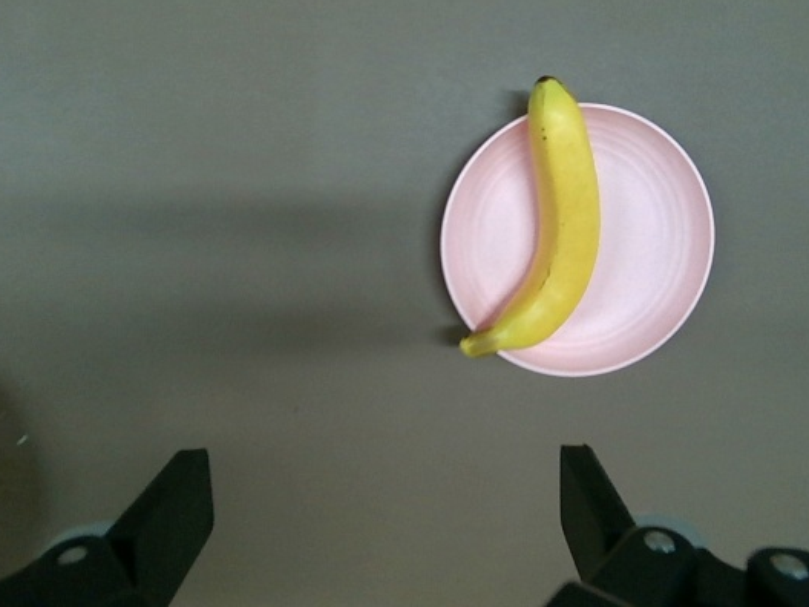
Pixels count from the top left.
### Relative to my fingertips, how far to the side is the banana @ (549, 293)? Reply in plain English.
Probably 9.8 cm to the right.

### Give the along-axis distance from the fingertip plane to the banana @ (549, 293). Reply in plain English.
Approx. 24.4 cm.

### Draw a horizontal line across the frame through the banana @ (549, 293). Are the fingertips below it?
Yes.

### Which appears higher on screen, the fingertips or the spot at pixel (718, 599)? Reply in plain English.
In the image, the fingertips appear higher than the spot at pixel (718, 599).

